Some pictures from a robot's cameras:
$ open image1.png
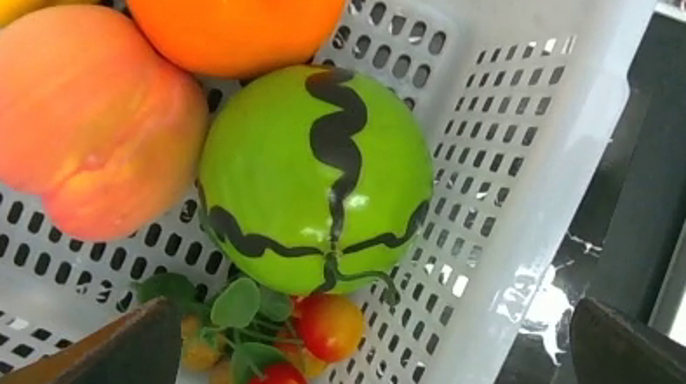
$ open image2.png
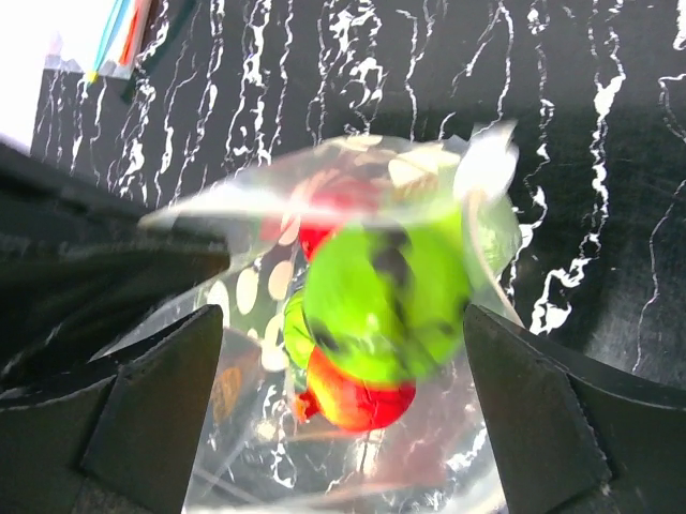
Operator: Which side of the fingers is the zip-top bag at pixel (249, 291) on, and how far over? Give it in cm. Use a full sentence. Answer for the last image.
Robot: Measured left/right from the fingertips, the zip-top bag at pixel (249, 291) sits 9.4 centimetres left.
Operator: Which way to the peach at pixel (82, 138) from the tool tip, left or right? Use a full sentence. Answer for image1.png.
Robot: With the gripper as reference, the peach at pixel (82, 138) sits to the left.
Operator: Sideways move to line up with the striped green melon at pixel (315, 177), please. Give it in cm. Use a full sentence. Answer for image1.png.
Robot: Relative to the jaws, the side-to-side position of the striped green melon at pixel (315, 177) is 1.8 centimetres left.
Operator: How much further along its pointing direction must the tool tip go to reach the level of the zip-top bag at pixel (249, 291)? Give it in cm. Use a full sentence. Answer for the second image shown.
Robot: Moving straight along its axis, the tool tip reaches the level of the zip-top bag at pixel (249, 291) after 16.2 centimetres.
